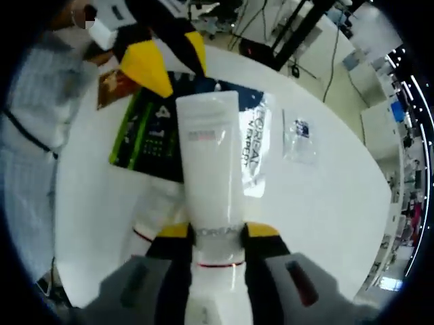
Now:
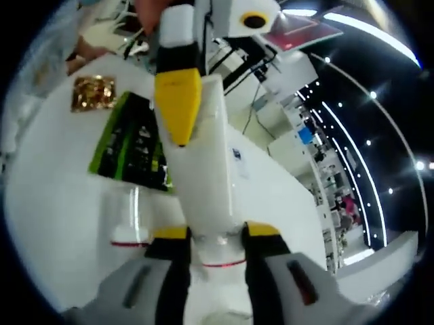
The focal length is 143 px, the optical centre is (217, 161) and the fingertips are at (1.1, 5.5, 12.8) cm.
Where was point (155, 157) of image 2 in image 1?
[172, 140]
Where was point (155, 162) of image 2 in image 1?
[171, 147]
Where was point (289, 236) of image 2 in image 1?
[341, 240]
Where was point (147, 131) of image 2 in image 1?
[166, 111]
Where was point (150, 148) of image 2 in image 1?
[166, 131]
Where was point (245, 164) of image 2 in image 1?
[314, 144]
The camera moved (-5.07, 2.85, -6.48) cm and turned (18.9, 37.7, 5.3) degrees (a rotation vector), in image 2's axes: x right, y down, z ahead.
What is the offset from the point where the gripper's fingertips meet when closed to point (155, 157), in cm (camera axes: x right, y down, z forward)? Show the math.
Match in image 1: (172, 140)
Lens distortion: small
Corrected for the turn = (172, 140) rotated by (-18.9, -37.7, -5.3) degrees = (8, 206)
Disparity in x = 8 - 155 = -147 px
Pixels from centre = 8 - 217 = -209 px
Depth = (focal length * move right - pixels from centre * move ahead) / disparity = (143 * (-5.07) - (-209) * (-6.48)) / (-147) = (-725.01 - 1354.32) / (-147) = -2079.33 / (-147) = 14.1 cm
Right of the camera ~ -6.5 cm
Down from the camera ~ -0.4 cm
From the fingertips = (right, down, depth) - fingertips = (-6.5, -0.4, 14.1) - (1.1, 5.5, 12.8) = (-7.6, -5.9, 1.3) cm
Between the fingers? no
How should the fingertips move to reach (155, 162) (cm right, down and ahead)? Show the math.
Match in image 1: (171, 147)
Lens distortion: small
Corrected for the turn = (171, 147) rotated by (-18.9, -37.7, -5.3) degrees = (2, 219)
Disparity in x = 2 - 155 = -153 px
Pixels from centre = 2 - 217 = -215 px
Depth = (focal length * move right - pixels from centre * move ahead) / disparity = (143 * (-5.07) - (-215) * (-6.48)) / (-153) = (-725.01 - 1393.2) / (-153) = -2118.21 / (-153) = 13.8 cm
Right of the camera ~ -6.4 cm
Down from the camera ~ 0.1 cm
From the fingertips = (right, down, depth) - fingertips = (-6.4, 0.1, 13.8) - (1.1, 5.5, 12.8) = (-7.5, -5.4, 1.0) cm
Between the fingers? no
